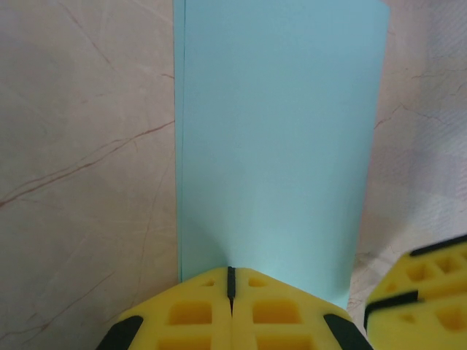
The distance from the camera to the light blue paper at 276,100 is 9.2 centimetres.
